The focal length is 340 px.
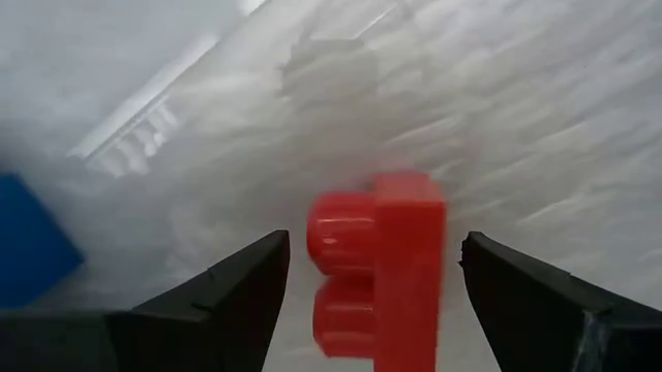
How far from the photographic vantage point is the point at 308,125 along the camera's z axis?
10.6 centimetres

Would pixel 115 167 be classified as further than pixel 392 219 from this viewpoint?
Yes

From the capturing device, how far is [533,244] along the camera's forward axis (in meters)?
0.123

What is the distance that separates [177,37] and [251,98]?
2.7cm

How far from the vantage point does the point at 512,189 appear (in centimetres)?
11.6

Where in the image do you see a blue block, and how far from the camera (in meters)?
[30,243], 0.105 meters

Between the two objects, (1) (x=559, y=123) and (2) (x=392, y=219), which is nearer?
(2) (x=392, y=219)

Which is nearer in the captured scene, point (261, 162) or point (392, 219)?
point (392, 219)

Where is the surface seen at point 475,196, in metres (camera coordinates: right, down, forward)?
(0.049, 0.002, 0.116)

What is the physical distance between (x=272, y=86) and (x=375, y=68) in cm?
3.2

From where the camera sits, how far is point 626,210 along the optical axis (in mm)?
120

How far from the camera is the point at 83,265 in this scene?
11.7 centimetres

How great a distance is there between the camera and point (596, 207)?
0.119 metres

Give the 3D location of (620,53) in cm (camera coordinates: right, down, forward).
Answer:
(8.9, -4.3, 10.3)

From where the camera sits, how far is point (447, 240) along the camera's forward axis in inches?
4.72

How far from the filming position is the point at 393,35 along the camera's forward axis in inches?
3.89

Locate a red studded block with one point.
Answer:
(378, 270)

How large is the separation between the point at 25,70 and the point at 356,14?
0.322 ft
